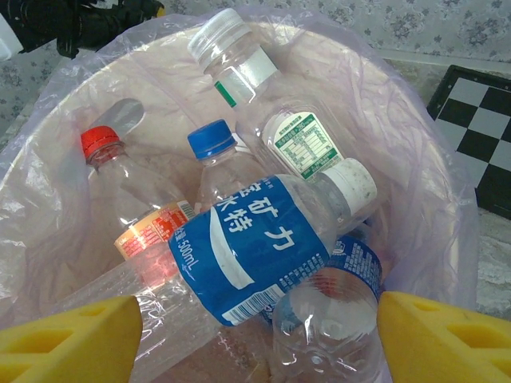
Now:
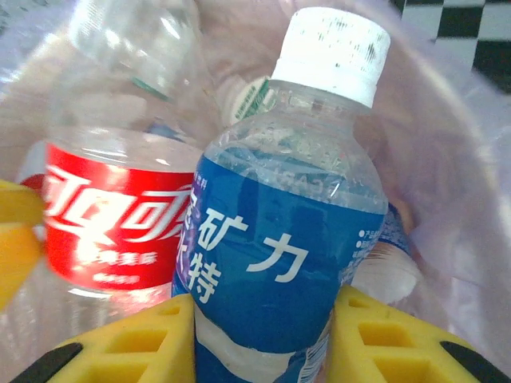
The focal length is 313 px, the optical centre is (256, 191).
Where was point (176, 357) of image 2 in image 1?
on the gripper
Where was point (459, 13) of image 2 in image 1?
[479, 138]
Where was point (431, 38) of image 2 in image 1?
[452, 149]
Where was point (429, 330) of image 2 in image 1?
on the gripper
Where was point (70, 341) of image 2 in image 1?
on the gripper
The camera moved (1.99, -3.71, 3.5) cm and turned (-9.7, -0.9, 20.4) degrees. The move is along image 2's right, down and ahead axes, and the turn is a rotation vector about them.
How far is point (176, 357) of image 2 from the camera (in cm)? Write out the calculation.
Match in image 1: it moves with the camera, so can't triangulate
Depth by eye ~ 6.3 cm
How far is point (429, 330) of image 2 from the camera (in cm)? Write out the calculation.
Match in image 1: it moves with the camera, so can't triangulate
Depth by eye ~ 6.7 cm
